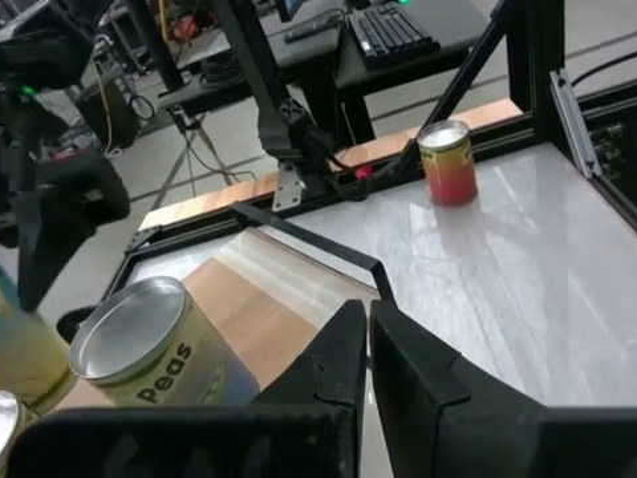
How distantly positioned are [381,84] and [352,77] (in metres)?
0.07

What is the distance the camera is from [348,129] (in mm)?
1077

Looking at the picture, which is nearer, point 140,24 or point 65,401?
point 65,401

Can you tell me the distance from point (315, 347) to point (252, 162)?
113.65 inches

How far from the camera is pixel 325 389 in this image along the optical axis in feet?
0.20

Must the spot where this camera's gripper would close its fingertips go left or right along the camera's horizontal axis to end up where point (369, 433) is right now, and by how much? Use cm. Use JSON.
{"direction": "right", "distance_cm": 3.5}

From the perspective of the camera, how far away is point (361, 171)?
0.71 metres

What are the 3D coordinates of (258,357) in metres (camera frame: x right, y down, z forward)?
(-0.043, 0.086, 0.310)

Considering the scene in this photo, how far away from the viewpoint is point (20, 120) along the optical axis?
1.119 ft

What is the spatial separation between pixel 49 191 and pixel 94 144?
3.68 m

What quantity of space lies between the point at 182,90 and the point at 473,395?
1115mm

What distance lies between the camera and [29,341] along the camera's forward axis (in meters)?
0.28

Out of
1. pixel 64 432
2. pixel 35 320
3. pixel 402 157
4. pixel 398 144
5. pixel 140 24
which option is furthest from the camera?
pixel 140 24

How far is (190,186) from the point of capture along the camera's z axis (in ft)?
10.11

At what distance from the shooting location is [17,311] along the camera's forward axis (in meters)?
0.28

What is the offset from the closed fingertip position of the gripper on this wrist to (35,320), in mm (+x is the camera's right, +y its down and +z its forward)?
(-203, 35, 182)

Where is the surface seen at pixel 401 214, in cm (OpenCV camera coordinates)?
(12.1, -3.6, 62.3)

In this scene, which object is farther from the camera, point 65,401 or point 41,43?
point 41,43

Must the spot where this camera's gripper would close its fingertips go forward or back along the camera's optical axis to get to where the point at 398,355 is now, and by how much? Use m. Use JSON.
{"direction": "back", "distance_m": 0.034}

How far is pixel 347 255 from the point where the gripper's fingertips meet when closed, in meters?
0.20

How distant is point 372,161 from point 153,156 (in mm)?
3494

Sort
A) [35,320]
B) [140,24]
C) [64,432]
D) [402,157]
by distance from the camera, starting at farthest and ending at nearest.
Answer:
1. [140,24]
2. [402,157]
3. [35,320]
4. [64,432]

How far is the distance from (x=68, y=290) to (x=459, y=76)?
268.4cm

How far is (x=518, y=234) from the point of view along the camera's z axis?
51.4 cm

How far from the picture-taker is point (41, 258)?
291mm

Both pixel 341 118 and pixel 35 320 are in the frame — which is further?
pixel 341 118

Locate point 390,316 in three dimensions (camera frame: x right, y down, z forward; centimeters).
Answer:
(1.6, 1.7, 9.3)
